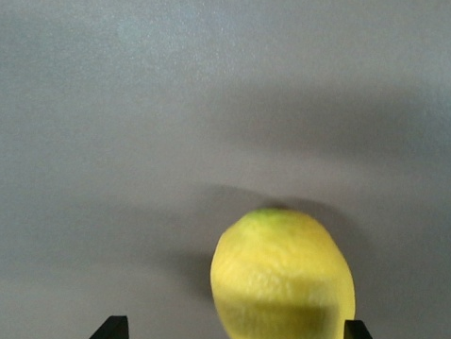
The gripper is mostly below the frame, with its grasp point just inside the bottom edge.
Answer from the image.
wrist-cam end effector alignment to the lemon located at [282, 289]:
1.9 cm right, 2.8 cm up
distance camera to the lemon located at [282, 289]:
14.5 cm
